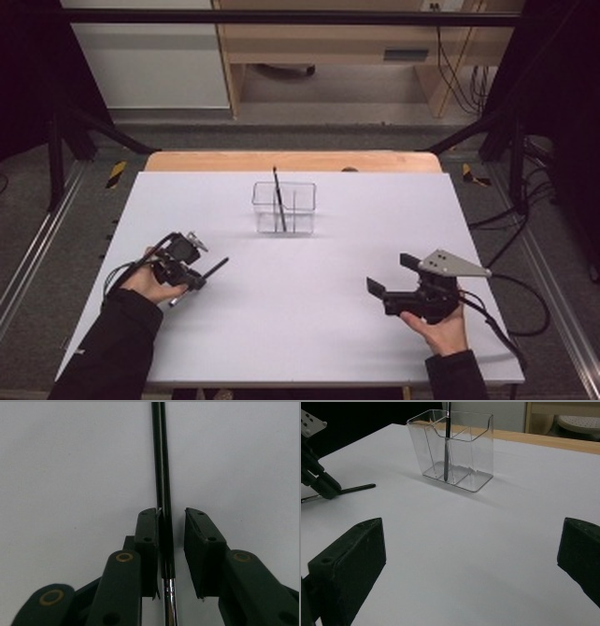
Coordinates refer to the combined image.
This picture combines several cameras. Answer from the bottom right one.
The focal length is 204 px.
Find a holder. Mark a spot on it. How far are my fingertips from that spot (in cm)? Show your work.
Where the fingertips would meet: at (469, 525), depth ≈ 11.2 cm
Holder: at (479, 453), depth ≈ 29.2 cm
Forward = object depth - fingertip depth = 29.2 - 11.2 = 18.0 cm
Right of the fingertips ≈ 3.0 cm
Down from the fingertips ≈ -9.3 cm
Straight-line distance = √(forward² + right² + down²) = √(18.0² + 3.0² + (-9.3)²) = 20.5 cm
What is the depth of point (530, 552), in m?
0.230
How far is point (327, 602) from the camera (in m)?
0.061
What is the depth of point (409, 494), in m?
0.348
